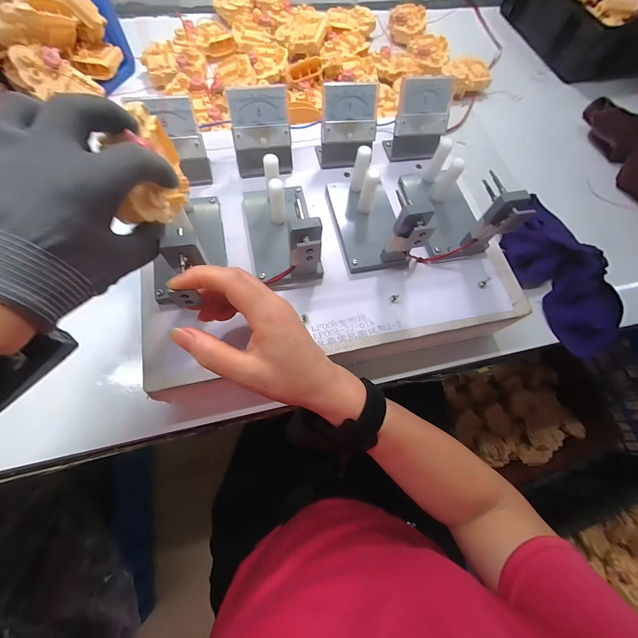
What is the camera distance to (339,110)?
1.065ft

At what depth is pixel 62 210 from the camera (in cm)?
15.0

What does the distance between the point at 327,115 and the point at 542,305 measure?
0.370 meters

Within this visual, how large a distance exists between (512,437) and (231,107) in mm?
1124

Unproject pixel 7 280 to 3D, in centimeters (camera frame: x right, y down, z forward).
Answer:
(-15.1, -1.9, 14.0)

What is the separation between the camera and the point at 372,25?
22.72 inches

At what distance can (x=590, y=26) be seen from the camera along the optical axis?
54.5 centimetres

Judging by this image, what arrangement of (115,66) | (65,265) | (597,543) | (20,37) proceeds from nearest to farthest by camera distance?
(65,265), (20,37), (115,66), (597,543)

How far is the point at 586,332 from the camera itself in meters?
0.415

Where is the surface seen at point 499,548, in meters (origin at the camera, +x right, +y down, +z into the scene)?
(0.153, 0.194, 0.244)

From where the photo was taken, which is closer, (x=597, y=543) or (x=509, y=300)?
(x=509, y=300)

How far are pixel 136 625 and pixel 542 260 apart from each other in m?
0.959

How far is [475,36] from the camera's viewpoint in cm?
63.8

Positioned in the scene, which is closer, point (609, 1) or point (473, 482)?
point (473, 482)

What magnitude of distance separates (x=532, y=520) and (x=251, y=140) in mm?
468

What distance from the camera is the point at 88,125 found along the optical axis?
167mm

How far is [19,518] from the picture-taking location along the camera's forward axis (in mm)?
405

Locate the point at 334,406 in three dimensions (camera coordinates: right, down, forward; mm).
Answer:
(13, 71, 235)

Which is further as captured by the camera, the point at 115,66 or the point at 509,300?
the point at 115,66

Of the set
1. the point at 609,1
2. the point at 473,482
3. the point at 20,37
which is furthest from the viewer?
the point at 609,1

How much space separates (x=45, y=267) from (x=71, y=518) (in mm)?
607

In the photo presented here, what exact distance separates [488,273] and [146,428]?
0.412m

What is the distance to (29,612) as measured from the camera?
0.395m
